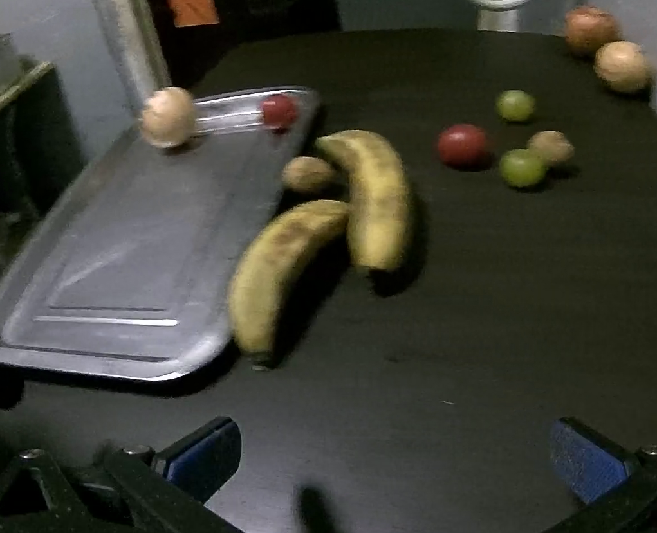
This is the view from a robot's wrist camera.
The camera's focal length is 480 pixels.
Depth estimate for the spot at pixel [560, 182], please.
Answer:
29 centimeters.
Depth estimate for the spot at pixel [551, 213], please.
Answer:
27 centimeters.
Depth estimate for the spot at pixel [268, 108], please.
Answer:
38 centimeters.
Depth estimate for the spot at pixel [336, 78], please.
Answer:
46 centimeters.
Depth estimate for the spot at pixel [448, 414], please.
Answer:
19 centimeters.
